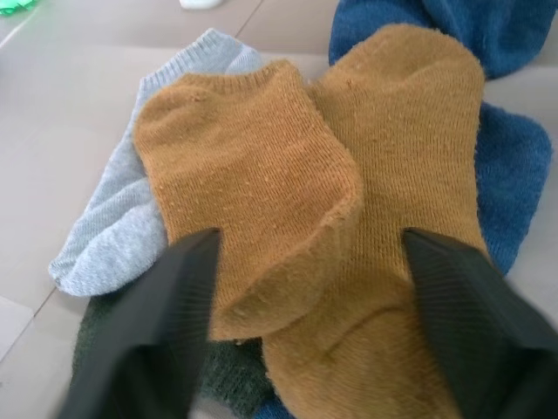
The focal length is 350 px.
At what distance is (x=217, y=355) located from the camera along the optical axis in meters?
0.106

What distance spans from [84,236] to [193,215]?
53mm

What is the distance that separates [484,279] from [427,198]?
47 millimetres

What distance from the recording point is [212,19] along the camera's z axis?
29.0cm

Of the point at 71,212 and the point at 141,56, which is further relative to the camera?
the point at 141,56

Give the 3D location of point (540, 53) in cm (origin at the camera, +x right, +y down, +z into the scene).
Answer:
(14.3, -8.6, 18.7)

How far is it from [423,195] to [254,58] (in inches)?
5.78

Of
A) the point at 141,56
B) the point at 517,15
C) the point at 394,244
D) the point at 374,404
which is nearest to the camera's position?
the point at 374,404

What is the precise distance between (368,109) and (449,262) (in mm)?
82

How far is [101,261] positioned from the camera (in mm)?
128

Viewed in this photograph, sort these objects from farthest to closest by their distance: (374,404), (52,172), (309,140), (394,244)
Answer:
1. (52,172)
2. (309,140)
3. (394,244)
4. (374,404)

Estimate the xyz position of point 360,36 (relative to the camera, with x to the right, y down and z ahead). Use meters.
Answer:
(0.040, -0.086, 0.169)

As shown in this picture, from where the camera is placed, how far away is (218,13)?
0.294 m

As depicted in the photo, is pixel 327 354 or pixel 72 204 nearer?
pixel 327 354

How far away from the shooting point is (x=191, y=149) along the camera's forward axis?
0.153 metres

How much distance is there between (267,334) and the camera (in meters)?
0.096

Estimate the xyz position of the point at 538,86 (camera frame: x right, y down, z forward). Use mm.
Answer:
(130, -62, 172)

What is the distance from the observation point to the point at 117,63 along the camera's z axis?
27.6 cm

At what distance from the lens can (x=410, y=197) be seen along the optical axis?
114 mm

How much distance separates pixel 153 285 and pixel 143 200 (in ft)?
0.267

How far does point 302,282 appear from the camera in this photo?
8.9 centimetres

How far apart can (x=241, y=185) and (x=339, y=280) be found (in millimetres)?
54

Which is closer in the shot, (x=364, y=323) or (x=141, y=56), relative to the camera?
(x=364, y=323)
